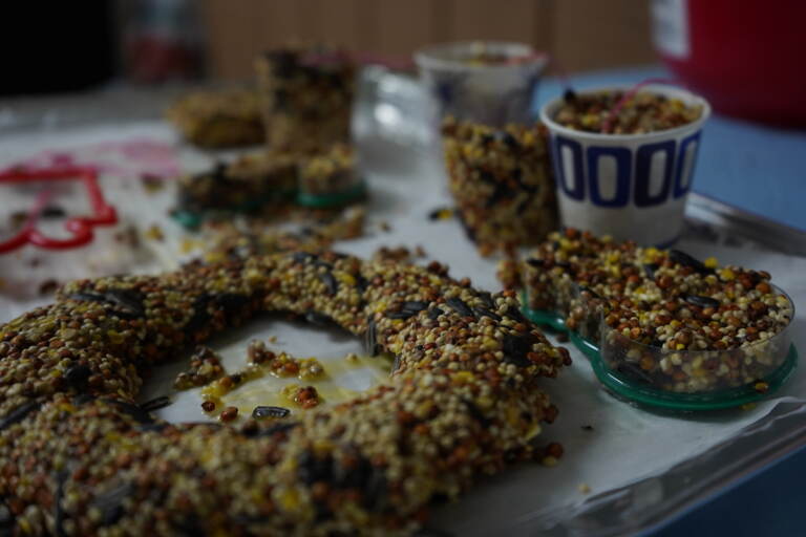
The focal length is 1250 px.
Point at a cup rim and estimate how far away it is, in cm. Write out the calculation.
Location: (634, 136)
Opposite edges: (542, 120), (709, 109)
Size in the image = √((709 − 542)² + (120 − 109)²) = 167 px
Real size ≈ 6.2 cm
Depth = focal length × real size / size in the image = 1250 × 6.2 / 167 = 46.4 cm
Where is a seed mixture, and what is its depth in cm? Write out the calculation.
Location: (663, 310)
Opposite edges: (523, 266), (787, 350)
Size in the image = √((787 − 523)² + (350 − 266)²) = 277 px
Real size ≈ 8.8 cm
Depth = focal length × real size / size in the image = 1250 × 8.8 / 277 = 39.7 cm
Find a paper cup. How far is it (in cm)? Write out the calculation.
Location: (627, 174)
Opposite edges: (557, 183), (694, 166)
Size in the image = √((694 − 557)² + (183 − 166)²) = 138 px
Real size ≈ 4.9 cm
Depth = focal length × real size / size in the image = 1250 × 4.9 / 138 = 44.4 cm
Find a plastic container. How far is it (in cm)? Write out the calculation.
Location: (681, 367)
Opposite edges: (524, 313), (788, 378)
Size in the image = √((788 − 524)² + (378 − 313)²) = 272 px
Real size ≈ 8.2 cm
Depth = focal length × real size / size in the image = 1250 × 8.2 / 272 = 37.7 cm
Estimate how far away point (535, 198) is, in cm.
47.7
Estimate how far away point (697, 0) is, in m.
0.531
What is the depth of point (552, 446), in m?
0.363
